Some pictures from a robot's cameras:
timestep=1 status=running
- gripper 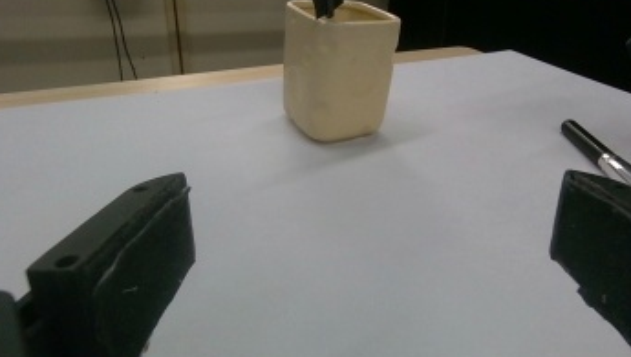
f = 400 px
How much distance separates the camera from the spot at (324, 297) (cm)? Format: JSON {"estimate_cm": 21.9}
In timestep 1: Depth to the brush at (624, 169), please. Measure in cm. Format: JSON {"estimate_cm": 32.8}
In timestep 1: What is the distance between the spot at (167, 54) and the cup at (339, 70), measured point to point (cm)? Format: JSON {"estimate_cm": 129.8}
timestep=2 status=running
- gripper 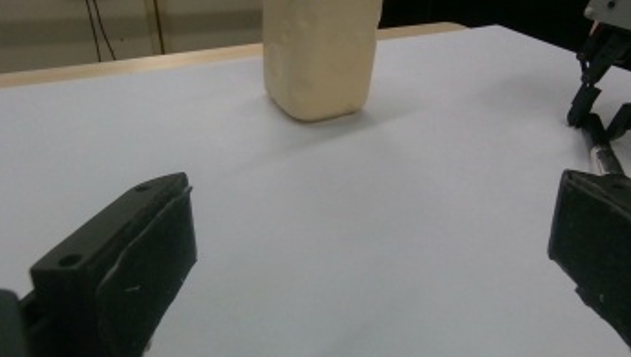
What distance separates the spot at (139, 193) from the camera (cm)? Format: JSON {"estimate_cm": 8.5}
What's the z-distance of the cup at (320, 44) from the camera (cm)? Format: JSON {"estimate_cm": 30.1}
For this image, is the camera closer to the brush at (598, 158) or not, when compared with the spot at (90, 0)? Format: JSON {"estimate": true}
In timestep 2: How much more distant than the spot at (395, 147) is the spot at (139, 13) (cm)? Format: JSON {"estimate_cm": 101.0}
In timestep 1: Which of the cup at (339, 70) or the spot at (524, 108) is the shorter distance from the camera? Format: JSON {"estimate": "cup at (339, 70)"}
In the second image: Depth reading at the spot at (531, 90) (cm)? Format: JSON {"estimate_cm": 44.8}
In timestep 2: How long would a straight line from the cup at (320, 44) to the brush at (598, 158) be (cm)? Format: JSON {"estimate_cm": 25.0}
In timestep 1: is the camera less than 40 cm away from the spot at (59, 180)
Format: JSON {"estimate": true}
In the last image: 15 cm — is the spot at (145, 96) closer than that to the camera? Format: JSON {"estimate": false}
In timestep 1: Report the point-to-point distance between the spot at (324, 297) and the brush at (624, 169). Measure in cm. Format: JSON {"estimate_cm": 29.3}
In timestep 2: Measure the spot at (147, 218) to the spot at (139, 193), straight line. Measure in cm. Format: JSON {"estimate_cm": 1.0}
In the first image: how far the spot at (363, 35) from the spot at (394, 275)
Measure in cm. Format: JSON {"estimate_cm": 18.6}
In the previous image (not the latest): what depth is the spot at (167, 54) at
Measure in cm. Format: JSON {"estimate_cm": 143.2}
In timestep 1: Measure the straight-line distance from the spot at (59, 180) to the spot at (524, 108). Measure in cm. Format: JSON {"estimate_cm": 47.9}
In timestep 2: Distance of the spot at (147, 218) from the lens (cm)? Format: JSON {"estimate_cm": 7.7}
